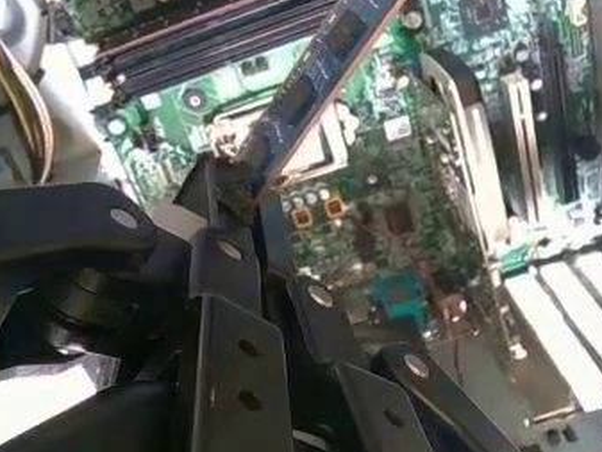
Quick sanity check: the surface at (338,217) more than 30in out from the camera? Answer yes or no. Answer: No.
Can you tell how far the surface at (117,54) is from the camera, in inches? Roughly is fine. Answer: I'd estimate 13in.
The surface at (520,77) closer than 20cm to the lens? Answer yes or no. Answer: No.
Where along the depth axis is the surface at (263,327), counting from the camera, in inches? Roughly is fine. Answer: Somewhere near 4in.
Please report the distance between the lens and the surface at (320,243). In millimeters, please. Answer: Estimated at 412mm.
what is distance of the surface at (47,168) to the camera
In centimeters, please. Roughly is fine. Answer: The camera is 35cm from the surface at (47,168).
